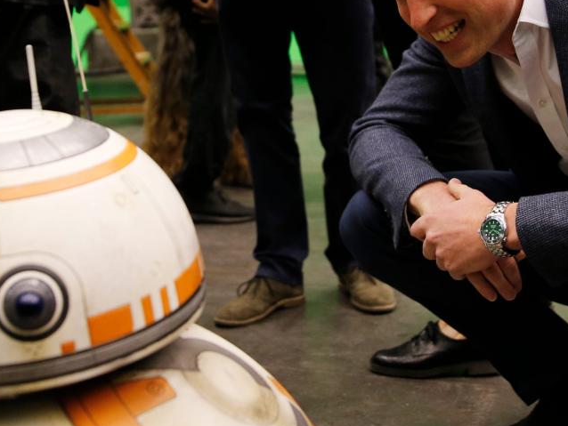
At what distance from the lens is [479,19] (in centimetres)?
135

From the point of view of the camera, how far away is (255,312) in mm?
2411

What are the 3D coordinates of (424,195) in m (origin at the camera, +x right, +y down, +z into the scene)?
(0.20, -0.03, 1.48)

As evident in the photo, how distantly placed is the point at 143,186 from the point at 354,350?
1228 millimetres

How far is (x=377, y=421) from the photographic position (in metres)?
1.88

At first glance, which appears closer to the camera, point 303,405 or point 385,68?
point 303,405

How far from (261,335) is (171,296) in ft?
4.20

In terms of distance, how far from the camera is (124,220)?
3.40ft

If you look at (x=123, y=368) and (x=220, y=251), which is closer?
(x=123, y=368)

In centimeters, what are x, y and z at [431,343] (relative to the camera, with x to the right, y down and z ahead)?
(30, 27, 210)

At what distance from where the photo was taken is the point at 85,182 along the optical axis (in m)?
1.03

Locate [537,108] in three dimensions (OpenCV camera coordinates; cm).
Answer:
(37, -15, 149)

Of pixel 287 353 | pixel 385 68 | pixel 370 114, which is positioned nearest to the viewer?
pixel 370 114

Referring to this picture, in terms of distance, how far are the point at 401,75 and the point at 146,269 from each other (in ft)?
2.60

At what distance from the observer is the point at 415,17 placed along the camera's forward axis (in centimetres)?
134

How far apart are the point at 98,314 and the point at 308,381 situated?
3.68ft

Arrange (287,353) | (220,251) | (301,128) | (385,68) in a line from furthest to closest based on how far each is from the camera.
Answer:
(301,128) → (385,68) → (220,251) → (287,353)

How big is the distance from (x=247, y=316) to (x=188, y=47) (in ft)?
5.21

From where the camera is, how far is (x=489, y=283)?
141 cm

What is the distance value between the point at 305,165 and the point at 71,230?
3.45 metres

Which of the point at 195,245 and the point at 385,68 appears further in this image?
the point at 385,68

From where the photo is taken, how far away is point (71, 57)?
2067 millimetres

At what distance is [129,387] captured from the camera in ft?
3.54
